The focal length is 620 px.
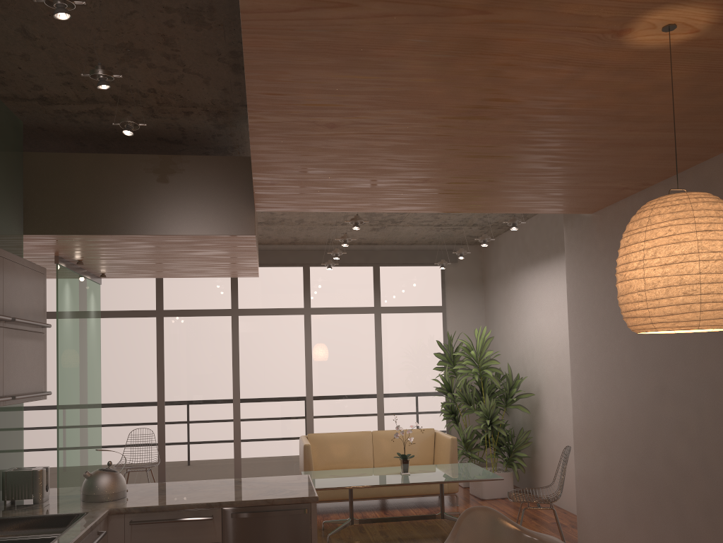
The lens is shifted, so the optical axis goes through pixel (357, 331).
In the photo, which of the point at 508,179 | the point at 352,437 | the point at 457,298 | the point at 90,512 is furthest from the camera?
the point at 457,298

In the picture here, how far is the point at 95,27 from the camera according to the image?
3.12 meters

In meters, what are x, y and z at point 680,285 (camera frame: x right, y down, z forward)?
(0.98, -0.14, 1.89)

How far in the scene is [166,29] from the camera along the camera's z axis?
315 centimetres

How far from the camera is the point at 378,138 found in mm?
3083

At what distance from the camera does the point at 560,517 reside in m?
6.59

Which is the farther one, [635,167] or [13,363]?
[635,167]

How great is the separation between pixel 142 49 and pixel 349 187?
1382 millimetres

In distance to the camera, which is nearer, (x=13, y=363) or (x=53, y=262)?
(x=13, y=363)

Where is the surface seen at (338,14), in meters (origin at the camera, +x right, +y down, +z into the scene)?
(-0.06, -1.01, 1.98)

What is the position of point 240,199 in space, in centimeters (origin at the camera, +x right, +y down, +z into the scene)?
(-84, -95, 447)

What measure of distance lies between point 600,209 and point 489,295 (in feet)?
14.4

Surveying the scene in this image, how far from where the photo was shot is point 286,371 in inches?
347

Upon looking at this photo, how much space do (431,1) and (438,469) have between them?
5.21 m

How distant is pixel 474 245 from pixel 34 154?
6.42m

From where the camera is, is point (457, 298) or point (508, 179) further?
point (457, 298)

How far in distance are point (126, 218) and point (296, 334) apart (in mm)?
4660

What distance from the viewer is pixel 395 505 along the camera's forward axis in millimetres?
7318

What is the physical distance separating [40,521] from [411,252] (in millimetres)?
6625

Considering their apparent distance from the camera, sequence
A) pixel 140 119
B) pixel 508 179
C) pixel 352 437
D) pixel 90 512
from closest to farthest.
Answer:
1. pixel 90 512
2. pixel 508 179
3. pixel 140 119
4. pixel 352 437

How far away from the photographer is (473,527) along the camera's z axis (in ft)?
11.3

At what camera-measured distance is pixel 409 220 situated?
7.57m

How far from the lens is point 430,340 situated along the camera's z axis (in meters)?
9.15
